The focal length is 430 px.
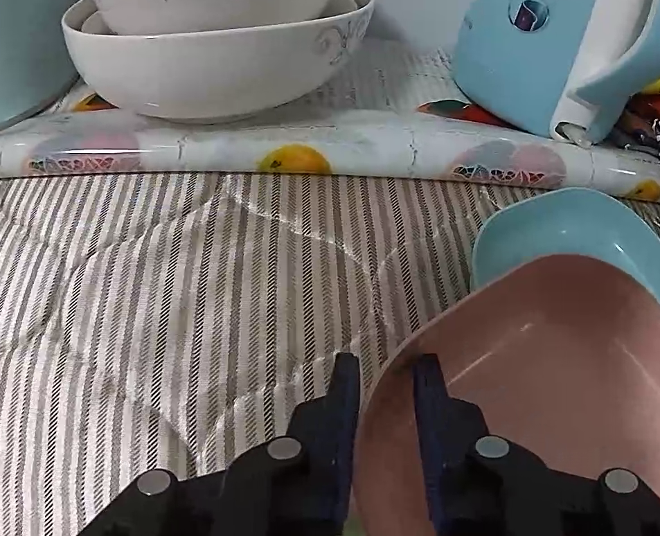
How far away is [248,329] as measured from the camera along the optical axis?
0.591 ft

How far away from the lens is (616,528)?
4.9 centimetres

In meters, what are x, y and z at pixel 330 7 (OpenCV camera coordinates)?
(-0.005, -0.165, 0.236)

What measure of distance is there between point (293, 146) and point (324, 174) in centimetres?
2.8

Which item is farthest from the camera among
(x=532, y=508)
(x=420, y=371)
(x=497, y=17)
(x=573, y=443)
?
(x=497, y=17)

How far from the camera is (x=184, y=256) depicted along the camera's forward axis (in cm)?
19.6

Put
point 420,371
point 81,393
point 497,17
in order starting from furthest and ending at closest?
point 497,17
point 81,393
point 420,371

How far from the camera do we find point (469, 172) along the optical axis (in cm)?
22.8

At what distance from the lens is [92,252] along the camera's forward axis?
0.631 ft

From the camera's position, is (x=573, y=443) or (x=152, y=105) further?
(x=152, y=105)

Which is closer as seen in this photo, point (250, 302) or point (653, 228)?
point (250, 302)

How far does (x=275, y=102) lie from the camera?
0.213m

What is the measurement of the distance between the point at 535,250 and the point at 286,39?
0.538 ft

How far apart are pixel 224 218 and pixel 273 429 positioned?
0.107 m

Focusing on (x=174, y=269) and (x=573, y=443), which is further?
(x=174, y=269)

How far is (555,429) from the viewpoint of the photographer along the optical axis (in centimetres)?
13.1

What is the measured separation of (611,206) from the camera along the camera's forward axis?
21.1cm

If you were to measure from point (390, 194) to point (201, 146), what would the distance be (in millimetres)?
107

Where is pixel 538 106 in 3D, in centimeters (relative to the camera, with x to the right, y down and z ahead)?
(13.9, -11.0, 25.0)

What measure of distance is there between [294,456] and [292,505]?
0.011 meters

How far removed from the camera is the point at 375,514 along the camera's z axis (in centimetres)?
9.8

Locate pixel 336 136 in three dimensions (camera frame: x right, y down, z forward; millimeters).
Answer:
(3, -70, 219)

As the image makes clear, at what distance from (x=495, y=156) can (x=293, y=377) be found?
0.537ft
